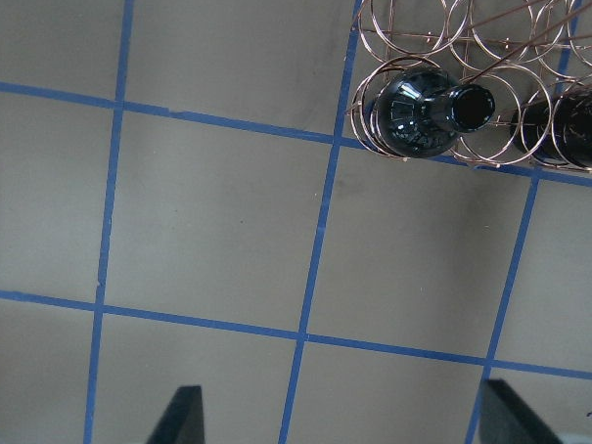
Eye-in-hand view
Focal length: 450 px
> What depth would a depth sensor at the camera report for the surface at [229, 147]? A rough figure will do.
~51 centimeters
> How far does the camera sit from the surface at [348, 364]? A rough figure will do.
~56 centimeters
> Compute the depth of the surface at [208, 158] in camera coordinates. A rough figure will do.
~51 centimeters
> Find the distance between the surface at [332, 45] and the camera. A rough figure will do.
~49 centimeters
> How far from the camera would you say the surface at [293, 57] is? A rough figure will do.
~50 centimeters
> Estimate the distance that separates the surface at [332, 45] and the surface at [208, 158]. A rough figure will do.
~19 centimeters
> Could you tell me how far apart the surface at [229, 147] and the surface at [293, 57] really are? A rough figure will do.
~12 centimeters
